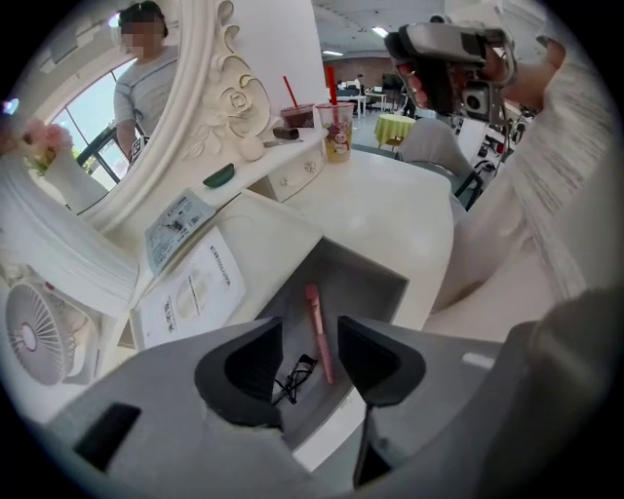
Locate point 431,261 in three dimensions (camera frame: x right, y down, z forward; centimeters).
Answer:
(17.7, 2.5, 18.1)

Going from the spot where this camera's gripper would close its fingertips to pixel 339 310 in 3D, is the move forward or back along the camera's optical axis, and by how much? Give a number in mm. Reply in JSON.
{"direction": "forward", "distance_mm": 48}

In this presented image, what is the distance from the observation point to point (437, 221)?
8.45 inches

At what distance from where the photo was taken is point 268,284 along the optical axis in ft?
0.399

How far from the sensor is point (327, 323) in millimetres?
153

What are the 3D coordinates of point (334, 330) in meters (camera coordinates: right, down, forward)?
(0.026, 0.095, 0.147)

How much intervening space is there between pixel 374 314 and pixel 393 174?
31.0 cm

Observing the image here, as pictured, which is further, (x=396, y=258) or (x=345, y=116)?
(x=345, y=116)

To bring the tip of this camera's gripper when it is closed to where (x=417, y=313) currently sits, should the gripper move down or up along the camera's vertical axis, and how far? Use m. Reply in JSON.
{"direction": "down", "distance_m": 0.032}

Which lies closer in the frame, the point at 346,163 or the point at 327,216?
the point at 327,216

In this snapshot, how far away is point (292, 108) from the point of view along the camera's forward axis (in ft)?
1.000

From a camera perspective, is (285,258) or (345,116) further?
(345,116)

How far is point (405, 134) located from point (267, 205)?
2.814 metres

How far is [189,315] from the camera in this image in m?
0.108

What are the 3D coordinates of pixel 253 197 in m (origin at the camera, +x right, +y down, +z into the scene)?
(-0.077, -0.062, 0.181)

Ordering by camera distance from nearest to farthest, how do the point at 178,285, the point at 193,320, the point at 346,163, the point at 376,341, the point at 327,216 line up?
the point at 376,341
the point at 193,320
the point at 178,285
the point at 327,216
the point at 346,163

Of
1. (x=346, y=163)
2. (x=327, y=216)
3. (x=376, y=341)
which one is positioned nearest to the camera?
(x=376, y=341)

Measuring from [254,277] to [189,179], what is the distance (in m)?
0.254

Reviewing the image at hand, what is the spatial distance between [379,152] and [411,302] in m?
2.871

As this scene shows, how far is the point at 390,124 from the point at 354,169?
8.124 feet

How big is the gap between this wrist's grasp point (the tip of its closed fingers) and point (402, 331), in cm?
6.0

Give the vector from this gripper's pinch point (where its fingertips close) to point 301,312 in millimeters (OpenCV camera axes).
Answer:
(-19, 26, 54)

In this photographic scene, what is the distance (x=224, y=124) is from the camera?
0.210 meters

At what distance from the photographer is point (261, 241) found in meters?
0.147

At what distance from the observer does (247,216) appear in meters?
0.171

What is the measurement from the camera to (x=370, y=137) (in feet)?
8.647

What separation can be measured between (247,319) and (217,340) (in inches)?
1.71
